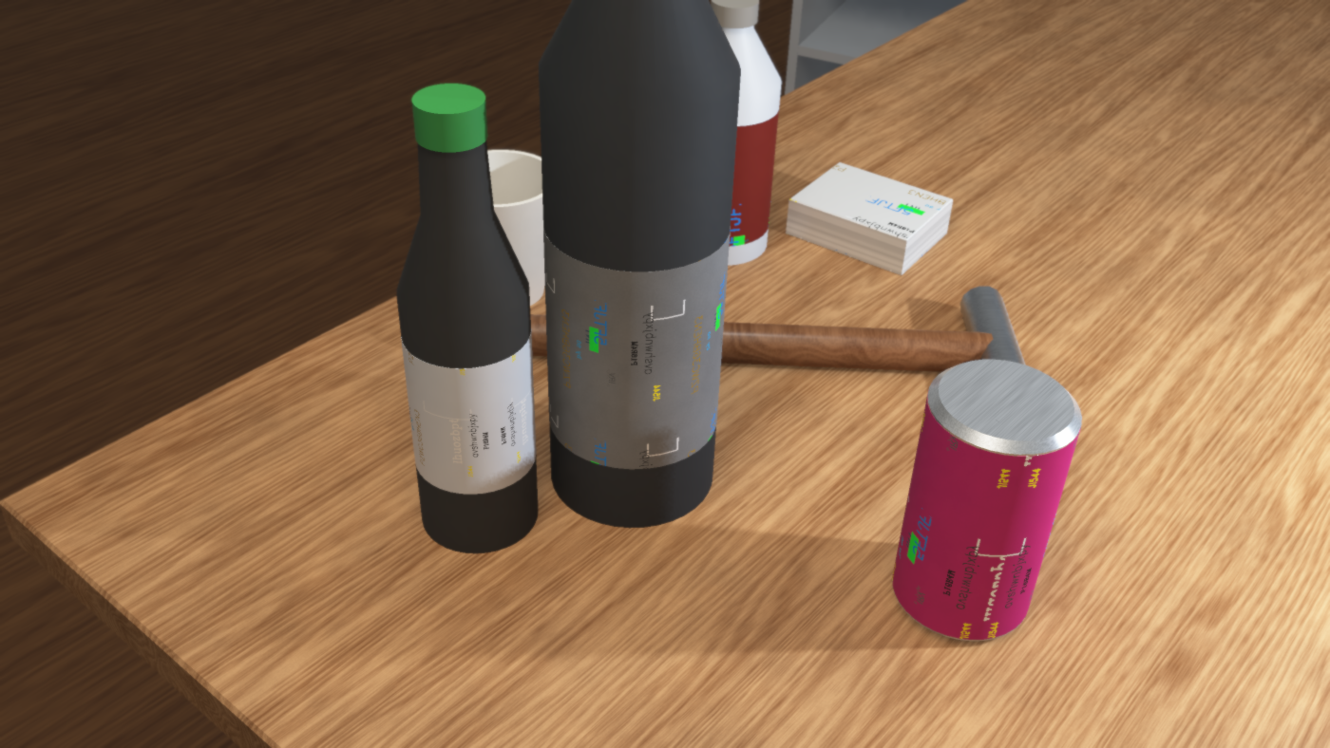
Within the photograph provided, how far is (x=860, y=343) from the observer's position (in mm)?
755

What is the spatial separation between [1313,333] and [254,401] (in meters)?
0.662

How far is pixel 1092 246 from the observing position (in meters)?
0.900

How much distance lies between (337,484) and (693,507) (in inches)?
7.44

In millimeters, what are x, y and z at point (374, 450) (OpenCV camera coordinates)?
(-159, 42, 697)

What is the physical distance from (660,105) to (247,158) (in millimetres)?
2006

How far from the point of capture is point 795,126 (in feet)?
3.421

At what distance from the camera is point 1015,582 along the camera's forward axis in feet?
1.882

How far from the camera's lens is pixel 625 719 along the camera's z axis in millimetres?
555

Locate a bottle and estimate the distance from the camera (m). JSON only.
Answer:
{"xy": [466, 338], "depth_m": 0.557}

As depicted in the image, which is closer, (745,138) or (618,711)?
(618,711)

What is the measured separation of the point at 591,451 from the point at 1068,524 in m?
0.254

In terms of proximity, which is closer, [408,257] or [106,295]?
[408,257]

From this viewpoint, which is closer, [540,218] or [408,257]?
[408,257]

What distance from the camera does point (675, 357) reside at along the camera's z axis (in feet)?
1.951

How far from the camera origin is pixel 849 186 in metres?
0.901

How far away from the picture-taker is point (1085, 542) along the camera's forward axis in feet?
2.148

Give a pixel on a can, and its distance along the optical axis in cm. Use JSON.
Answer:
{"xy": [983, 496], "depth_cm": 54.2}

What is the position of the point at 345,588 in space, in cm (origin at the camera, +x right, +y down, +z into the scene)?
(-15.5, 10.4, 61.4)
